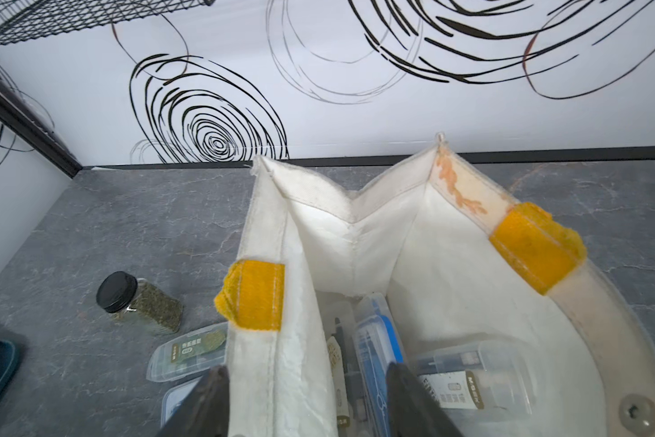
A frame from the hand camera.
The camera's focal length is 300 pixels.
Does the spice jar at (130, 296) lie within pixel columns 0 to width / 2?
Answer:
Yes
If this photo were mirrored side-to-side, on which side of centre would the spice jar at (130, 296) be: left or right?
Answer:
Right
